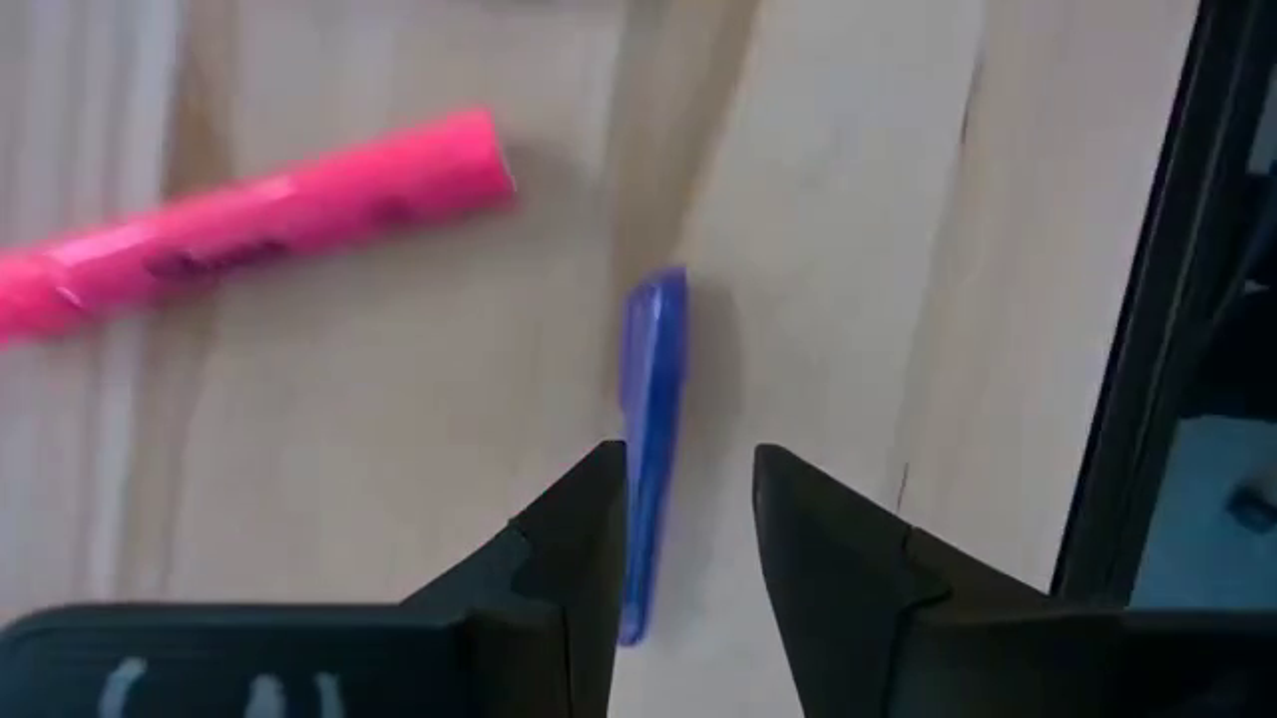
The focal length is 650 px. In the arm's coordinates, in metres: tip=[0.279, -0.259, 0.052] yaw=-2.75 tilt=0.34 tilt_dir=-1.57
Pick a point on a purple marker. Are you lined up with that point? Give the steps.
Purple marker: pixel (649, 449)
Spot straight below the gripper: (669, 447)
Error right in the image ≈ -0.004 m
Error up in the image ≈ 0.000 m
Image right, in the arm's axes = (cos(yaw), sin(yaw)) = (cos(-2.75), sin(-2.75)) = (-0.924, -0.382)
Image up, in the arm's axes = (-sin(yaw), cos(yaw)) = (0.382, -0.924)
Move = error right · image right + error up · image up = -0.004 · (-0.924, -0.382) + 0.000 · (0.382, -0.924) = (0.004, 0.002) m
Goal = tip + move = (0.279, -0.259) + (0.004, 0.002) = (0.283, -0.257) m
Length of the move = √(0.004² + 0.002²) = 0.004 m
Lined up (within 0.02 m)? 0.004 < 0.02, so yes
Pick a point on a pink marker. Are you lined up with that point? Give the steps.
Pink marker: pixel (240, 232)
Spot straight below the gripper: (669, 447)
Error right in the image ≈ -0.087 m
Error up in the image ≈ 0.046 m
Image right, in the arm's axes = (cos(yaw), sin(yaw)) = (cos(-2.75), sin(-2.75)) = (-0.924, -0.382)
Image up, in the arm's axes = (-sin(yaw), cos(yaw)) = (0.382, -0.924)
Move = error right · image right + error up · image up = -0.087 · (-0.924, -0.382) + 0.046 · (0.382, -0.924) = (0.098, -0.009) m
Goal = tip + move = (0.279, -0.259) + (0.098, -0.009) = (0.377, -0.268) m
Length of the move = √(0.098² + (-0.009)²) = 0.098 m
Lined up (within 0.02 m)? 0.098 ≥ 0.02, so no
